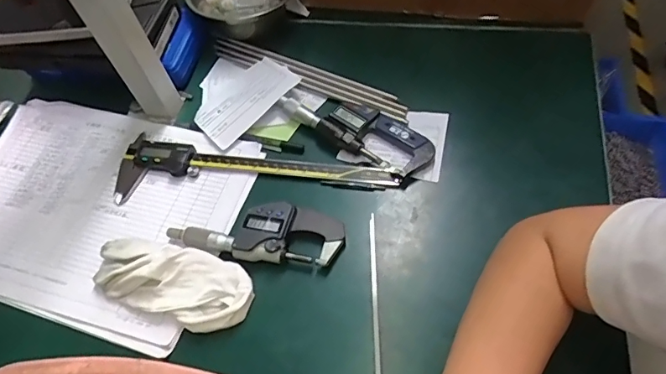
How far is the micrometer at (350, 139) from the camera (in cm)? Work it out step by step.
Edges: (283, 97), (429, 164)
Real size: about 16.4 cm
Apparent size = sqrt((429 - 283)^2 + (164 - 97)^2) = 161 px
Focal length: about 470 px
Distance = focal length * real size / apparent size = 470 * 16.4 / 161 = 47.9 cm
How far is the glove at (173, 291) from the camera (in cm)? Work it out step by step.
Edges: (100, 253), (249, 310)
Real size: about 13.8 cm
Apparent size = sqrt((249 - 100)^2 + (310 - 253)^2) = 160 px
Distance = focal length * real size / apparent size = 470 * 13.8 / 160 = 40.5 cm
